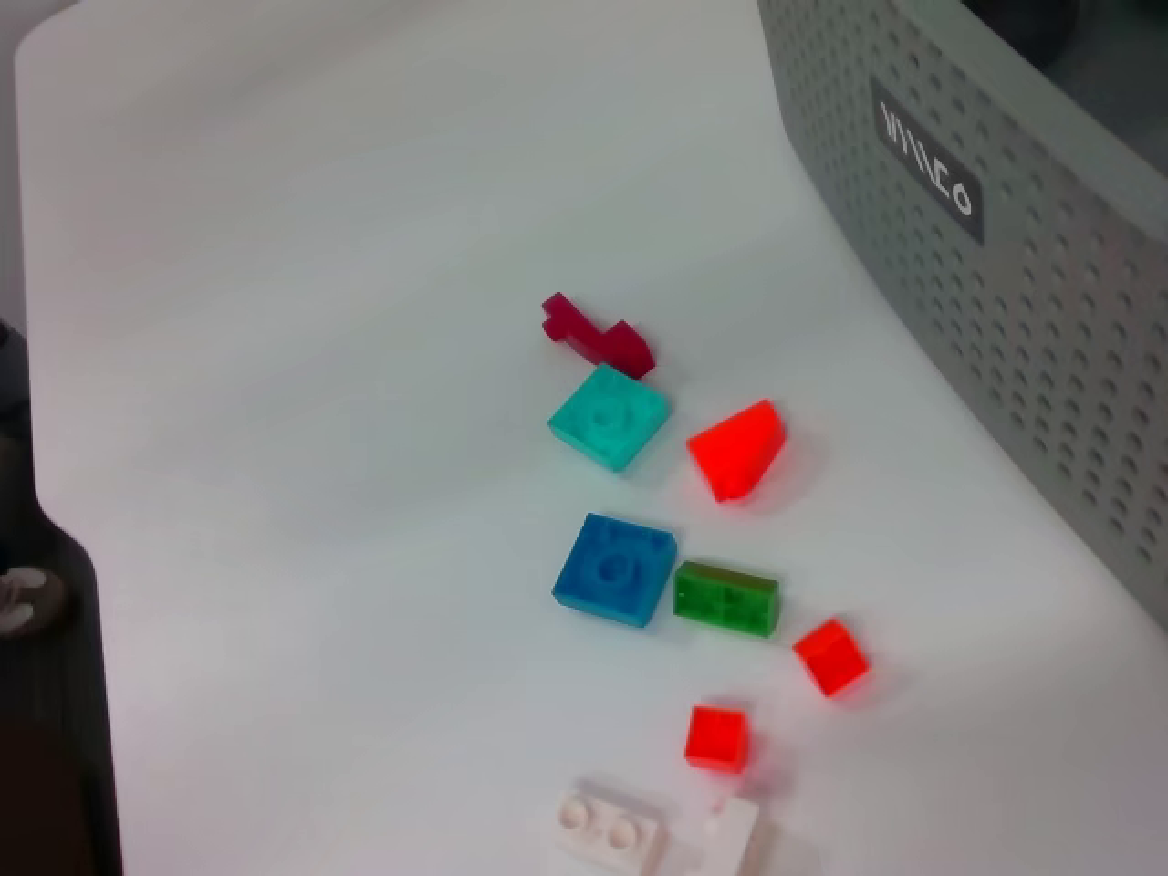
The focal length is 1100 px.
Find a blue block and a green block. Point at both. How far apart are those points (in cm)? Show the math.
Blue block: pixel (617, 566), depth: about 36.0 cm
Green block: pixel (712, 594), depth: about 34.6 cm
Offset across the image: about 3.0 cm
Depth offset = 36.0 - 34.6 = 1.4 cm
Straight-line distance = sqrt(offset across the image^2 + depth offset^2) = sqrt(3.0^2 + 1.4^2) = 3.3 cm
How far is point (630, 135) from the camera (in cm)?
48.9
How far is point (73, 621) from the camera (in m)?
1.463
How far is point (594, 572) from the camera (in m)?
0.361
